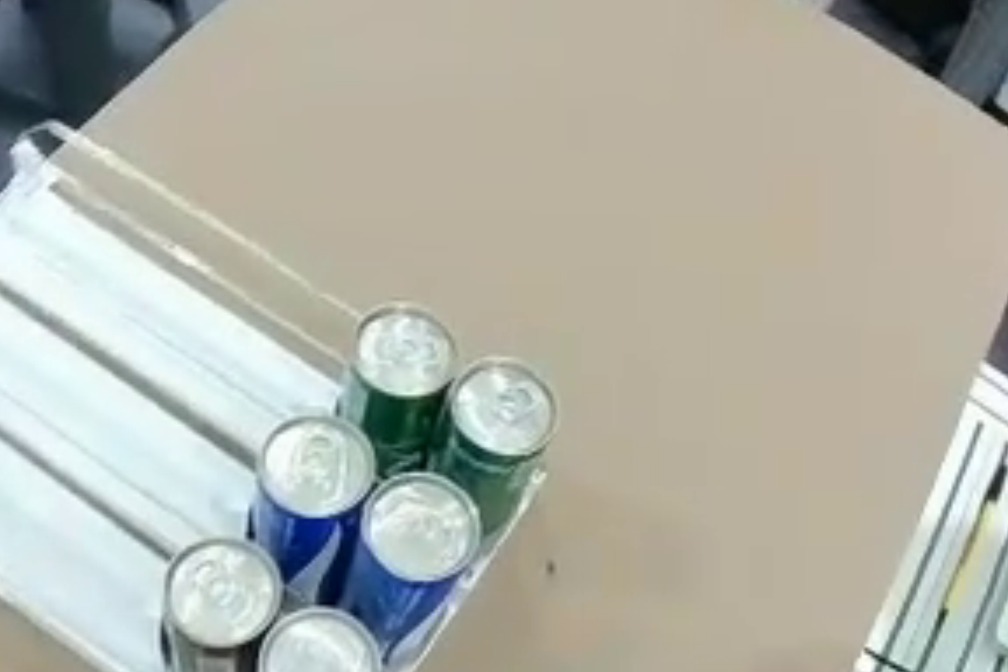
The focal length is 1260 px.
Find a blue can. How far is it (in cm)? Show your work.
Position in the image: (316, 467)
Opposite edges: (255, 487), (354, 523)
Span in pixels = √((354 − 255)² + (523 − 487)²) = 105 px
True span ≈ 4.6 cm
Depth = focal length × true span / span in pixels = 1260 × 4.6 / 105 = 55.2 cm
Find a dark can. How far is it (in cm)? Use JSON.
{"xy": [316, 663], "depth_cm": 53.1}
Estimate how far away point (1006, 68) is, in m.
1.809
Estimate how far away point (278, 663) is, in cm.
52.8
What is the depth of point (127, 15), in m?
1.997
